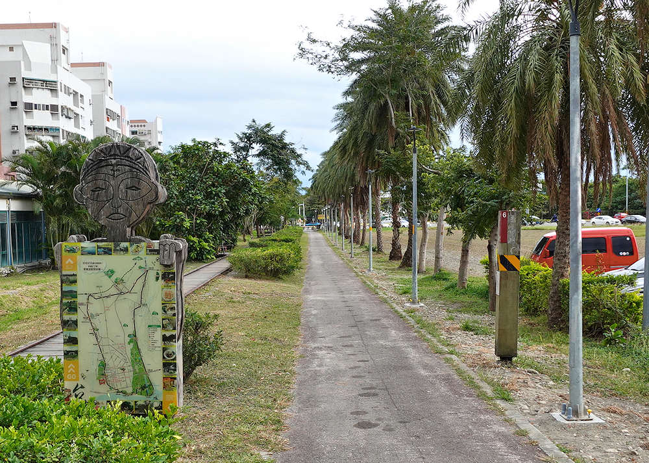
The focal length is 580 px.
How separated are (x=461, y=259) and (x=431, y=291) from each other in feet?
4.97

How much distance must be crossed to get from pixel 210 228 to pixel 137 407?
26.5 m

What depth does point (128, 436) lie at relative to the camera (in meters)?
3.69

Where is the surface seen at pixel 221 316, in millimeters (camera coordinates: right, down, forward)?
(-2451, 2025, 13758)

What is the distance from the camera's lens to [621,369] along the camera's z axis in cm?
871

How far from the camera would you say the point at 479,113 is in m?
12.2

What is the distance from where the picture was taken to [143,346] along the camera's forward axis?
5.88 m

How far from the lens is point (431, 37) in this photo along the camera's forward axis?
13625 millimetres

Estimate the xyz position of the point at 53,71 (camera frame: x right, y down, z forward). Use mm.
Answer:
(-24663, -14591, 52562)

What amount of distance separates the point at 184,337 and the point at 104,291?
5.46ft

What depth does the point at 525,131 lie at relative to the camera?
11.6 metres

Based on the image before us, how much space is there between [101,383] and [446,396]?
4158 millimetres

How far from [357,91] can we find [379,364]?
20191 millimetres

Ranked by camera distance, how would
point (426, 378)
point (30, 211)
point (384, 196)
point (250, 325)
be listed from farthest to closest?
1. point (384, 196)
2. point (30, 211)
3. point (250, 325)
4. point (426, 378)

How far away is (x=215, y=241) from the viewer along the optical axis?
106 ft

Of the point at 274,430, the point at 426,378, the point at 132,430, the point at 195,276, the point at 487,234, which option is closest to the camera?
the point at 132,430

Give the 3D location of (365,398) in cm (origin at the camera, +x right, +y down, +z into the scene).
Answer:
(51, 212, 733)

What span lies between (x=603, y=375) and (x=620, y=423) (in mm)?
2274

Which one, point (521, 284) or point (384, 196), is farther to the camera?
point (384, 196)

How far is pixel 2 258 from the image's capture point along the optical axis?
2592 centimetres

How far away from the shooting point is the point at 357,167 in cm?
3422

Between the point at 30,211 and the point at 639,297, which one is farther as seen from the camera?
the point at 30,211

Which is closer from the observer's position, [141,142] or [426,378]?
[426,378]
